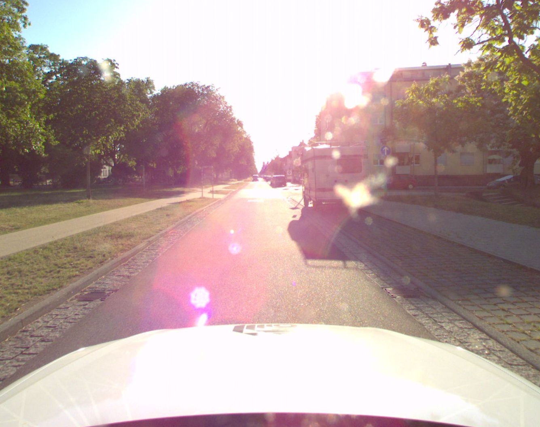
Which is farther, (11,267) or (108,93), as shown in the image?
(108,93)

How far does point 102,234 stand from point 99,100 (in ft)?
35.1

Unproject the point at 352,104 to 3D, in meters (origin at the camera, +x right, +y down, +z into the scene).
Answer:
(11.04, -14.42, 51.41)

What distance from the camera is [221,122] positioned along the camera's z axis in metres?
48.4

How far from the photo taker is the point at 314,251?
8.06 m

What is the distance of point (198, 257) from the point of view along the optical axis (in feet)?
25.1

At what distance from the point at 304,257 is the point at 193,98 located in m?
42.7

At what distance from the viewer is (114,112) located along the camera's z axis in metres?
18.2

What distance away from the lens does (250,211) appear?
55.2 ft

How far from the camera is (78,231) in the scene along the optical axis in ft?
33.4

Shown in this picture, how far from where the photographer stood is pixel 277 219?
1353cm

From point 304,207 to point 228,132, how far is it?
105 ft

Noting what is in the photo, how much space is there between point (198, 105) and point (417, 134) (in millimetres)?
30394

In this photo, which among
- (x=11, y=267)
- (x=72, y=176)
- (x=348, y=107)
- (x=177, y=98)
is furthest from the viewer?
(x=348, y=107)

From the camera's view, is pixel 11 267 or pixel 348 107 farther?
pixel 348 107

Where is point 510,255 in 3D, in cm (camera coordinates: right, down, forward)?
(426, 71, 720)

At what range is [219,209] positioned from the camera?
18330 mm

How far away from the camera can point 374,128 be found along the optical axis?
169 ft

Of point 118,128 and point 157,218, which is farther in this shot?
point 118,128

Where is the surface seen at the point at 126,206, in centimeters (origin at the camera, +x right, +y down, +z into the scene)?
(-692, -35, 1871)

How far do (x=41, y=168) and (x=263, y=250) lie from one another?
38.9m

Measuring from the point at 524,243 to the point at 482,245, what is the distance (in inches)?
32.3

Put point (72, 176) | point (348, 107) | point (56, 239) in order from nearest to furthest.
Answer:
point (56, 239), point (72, 176), point (348, 107)
